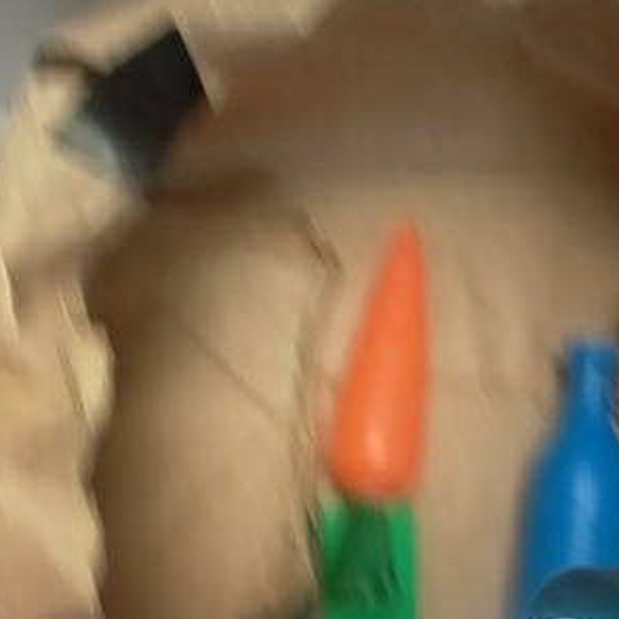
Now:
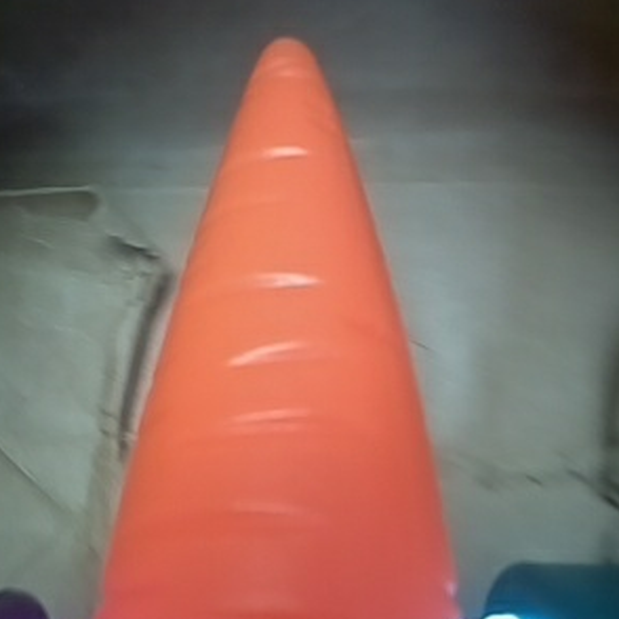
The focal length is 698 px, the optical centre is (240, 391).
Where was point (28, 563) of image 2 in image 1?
[249, 441]
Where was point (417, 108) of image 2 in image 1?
[493, 169]
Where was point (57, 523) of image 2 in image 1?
[268, 417]
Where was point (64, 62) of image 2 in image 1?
[280, 135]
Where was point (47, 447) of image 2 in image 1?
[262, 370]
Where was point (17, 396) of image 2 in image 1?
[244, 339]
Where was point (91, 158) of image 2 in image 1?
[290, 194]
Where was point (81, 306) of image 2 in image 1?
[284, 285]
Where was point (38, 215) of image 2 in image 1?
[259, 228]
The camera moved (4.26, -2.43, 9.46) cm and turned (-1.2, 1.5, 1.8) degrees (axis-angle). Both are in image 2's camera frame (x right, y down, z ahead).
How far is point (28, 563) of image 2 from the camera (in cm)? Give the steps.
In image 1: (249, 441)
Lens distortion: small
Corrected for the turn = (249, 441) rotated by (1.2, -1.5, -1.8) degrees = (232, 426)
Disparity in x = 232 − 28 = 204 px
Pixels from centre = 232 − 240 = -8 px
Depth = (focal length × move right − pixels from centre × move ahead) / disparity = (698 × 4.26 − (-8) × 9.46) / 204 = (2973.48 − (-75.68)) / 204 = 3049.16 / 204 = 14.9 cm
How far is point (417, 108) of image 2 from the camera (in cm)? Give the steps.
In image 1: (493, 169)
Lens distortion: small
Corrected for the turn = (493, 169) rotated by (1.2, -1.5, -1.8) degrees = (467, 147)
Disparity in x = 467 − 417 = 50 px
Pixels from centre = 467 − 240 = 227 px
Depth = (focal length × move right − pixels from centre × move ahead) / disparity = (698 × 4.26 − 227 × 9.46) / 50 = (2973.48 − 2147.42) / 50 = 826.06 / 50 = 16.5 cm
